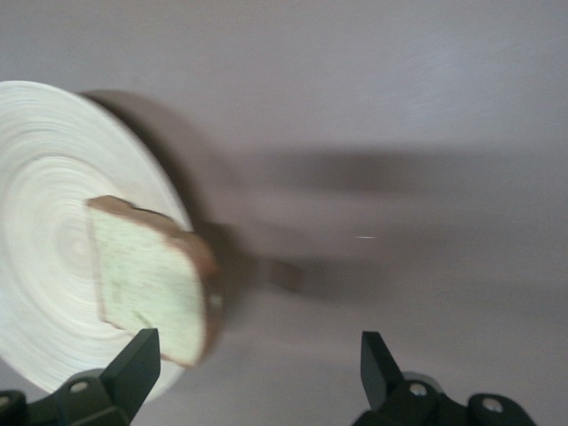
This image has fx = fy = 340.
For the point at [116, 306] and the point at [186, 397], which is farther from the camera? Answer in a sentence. Seen from the camera, of the point at [116, 306] and the point at [186, 397] the further one is the point at [186, 397].
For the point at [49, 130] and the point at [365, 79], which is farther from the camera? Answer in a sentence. Seen from the camera, of the point at [49, 130] and the point at [365, 79] the further one is the point at [49, 130].
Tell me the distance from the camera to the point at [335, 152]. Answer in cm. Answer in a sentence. Along the camera's viewing axis, the point at [335, 152] is 24.2 cm out.
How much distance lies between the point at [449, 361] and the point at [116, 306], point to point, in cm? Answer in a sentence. A string stretched from the point at [449, 361] to the point at [116, 306] would measure 26.5 cm.
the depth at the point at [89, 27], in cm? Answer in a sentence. The camera sees the point at [89, 27] at a depth of 27.7 cm.
